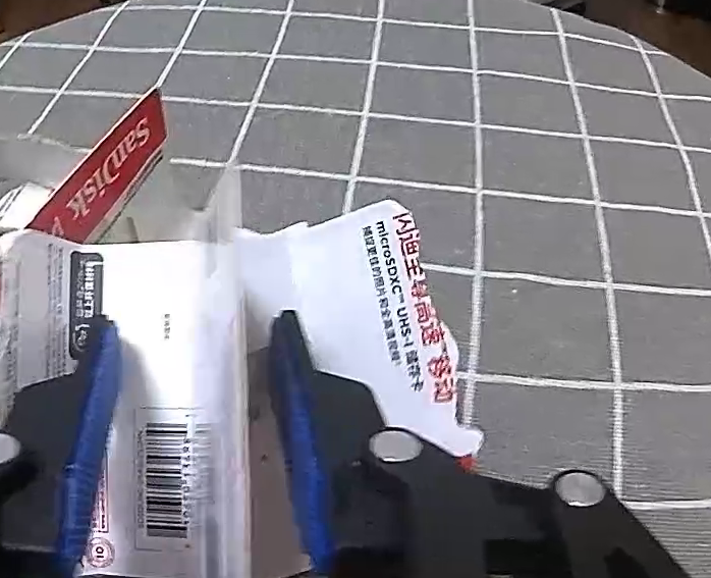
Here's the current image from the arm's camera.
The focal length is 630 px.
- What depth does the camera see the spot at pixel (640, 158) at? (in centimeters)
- 20.5 centimeters
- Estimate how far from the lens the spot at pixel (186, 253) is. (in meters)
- 0.119 meters
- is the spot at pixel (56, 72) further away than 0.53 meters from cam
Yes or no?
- no
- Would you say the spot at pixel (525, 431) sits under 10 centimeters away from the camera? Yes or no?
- no
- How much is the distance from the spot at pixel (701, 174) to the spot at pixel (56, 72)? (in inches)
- 10.2 inches
